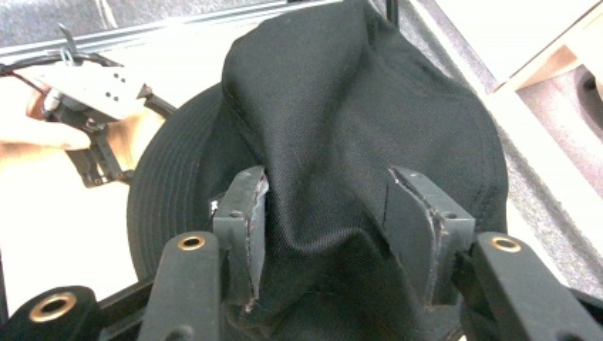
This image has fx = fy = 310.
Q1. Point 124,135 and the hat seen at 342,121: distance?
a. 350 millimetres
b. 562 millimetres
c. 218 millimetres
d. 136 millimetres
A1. a

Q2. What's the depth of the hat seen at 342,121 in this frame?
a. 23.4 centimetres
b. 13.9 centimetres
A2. b

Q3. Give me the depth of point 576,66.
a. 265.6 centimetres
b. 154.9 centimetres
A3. b

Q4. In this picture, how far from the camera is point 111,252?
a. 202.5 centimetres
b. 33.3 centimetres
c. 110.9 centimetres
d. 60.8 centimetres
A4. b

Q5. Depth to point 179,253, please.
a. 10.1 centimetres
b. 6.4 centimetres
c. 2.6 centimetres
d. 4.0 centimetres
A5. b

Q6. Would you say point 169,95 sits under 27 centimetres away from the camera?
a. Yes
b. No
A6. b

